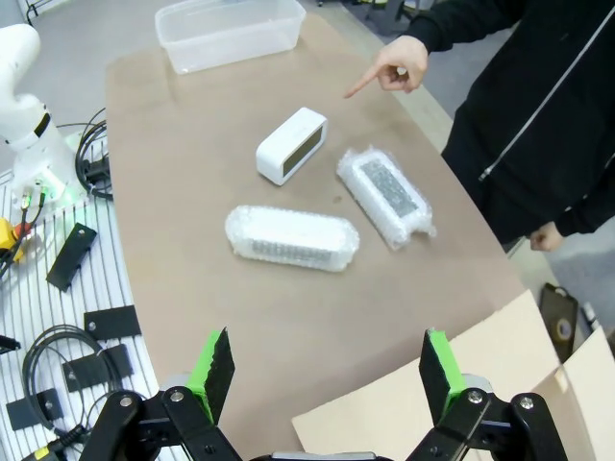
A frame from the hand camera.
> Is the open cardboard box at (509, 353)'s pixel x-coordinate less than half the image width?
no
> If the camera turned toward the open cardboard box at (509, 353) and badly overshot, from which edge of the view would the open cardboard box at (509, 353) leave, right or left?
left
